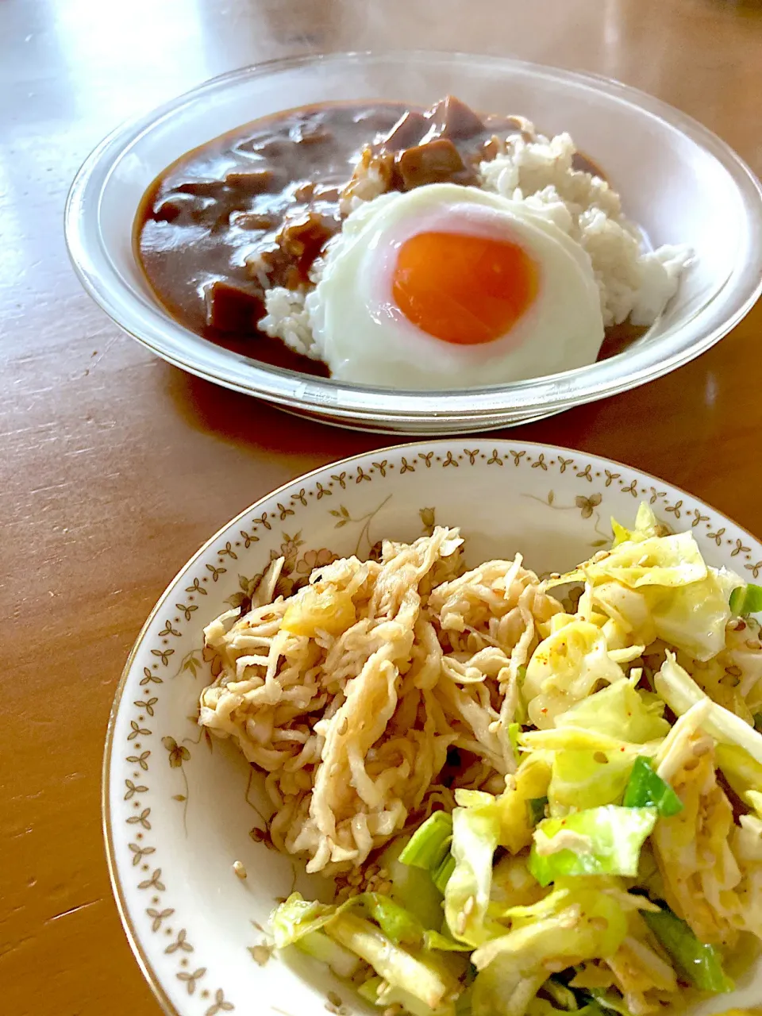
Compare the shredded cabbage at 590,842 with the fried egg: which one is closer to the camera?
A: the fried egg
B: the shredded cabbage
-> B
How long is the chopped scallion piece at 689,951 at its longest point?
A: 10 millimeters
B: 22 millimeters
C: 49 millimeters
D: 5 millimeters
-> B
Along the viewing direction, how far away is the chopped scallion piece at 689,951?
A: 468 millimeters
B: 228 millimeters
-> B
How long is the fried egg?
A: 96 millimeters
B: 188 millimeters
-> A
